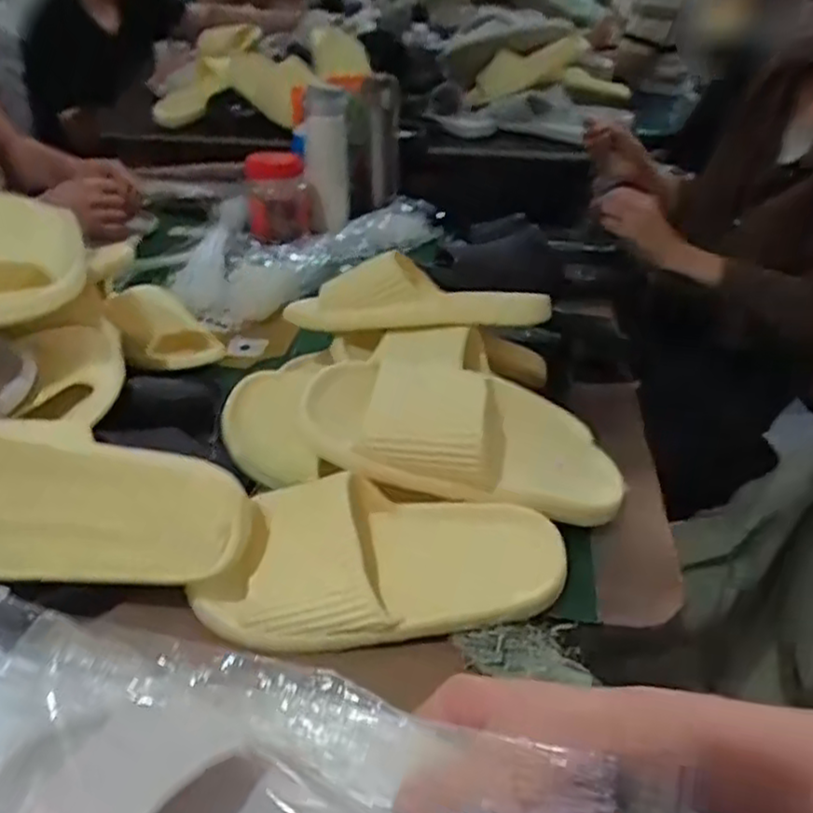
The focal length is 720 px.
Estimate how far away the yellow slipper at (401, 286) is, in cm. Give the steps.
Edge pixels: (283, 310), (551, 302)
True size across the line of sight ≈ 24.6 cm
Size in pixels = √((551 - 283)² + (310 - 302)²) = 268 px
Distance = focal length · true size / size in pixels = 720 · 24.6 / 268 = 66.1 cm
